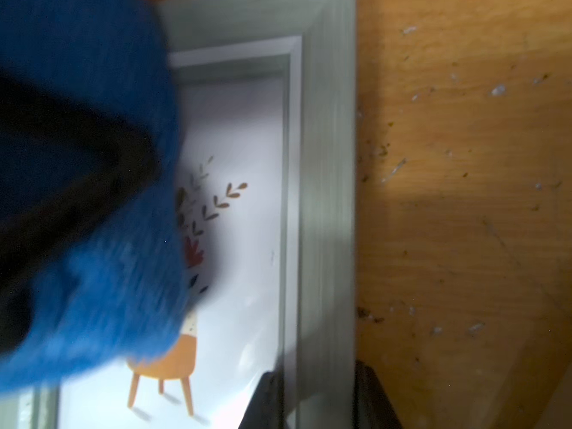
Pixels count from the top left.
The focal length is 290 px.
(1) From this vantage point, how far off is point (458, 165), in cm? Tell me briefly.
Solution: 9.4 cm, roughly.
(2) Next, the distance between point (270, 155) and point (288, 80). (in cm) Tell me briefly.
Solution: Just about 2.5 cm.
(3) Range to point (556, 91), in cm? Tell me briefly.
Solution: Close to 8.8 cm.
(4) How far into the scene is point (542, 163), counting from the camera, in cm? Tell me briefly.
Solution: 8.8 cm.
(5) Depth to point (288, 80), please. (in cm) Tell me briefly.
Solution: 10.2 cm, roughly.
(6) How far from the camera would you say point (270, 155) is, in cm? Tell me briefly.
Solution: 10.5 cm or so.
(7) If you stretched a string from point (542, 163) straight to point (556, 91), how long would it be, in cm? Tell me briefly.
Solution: It's about 2.2 cm.
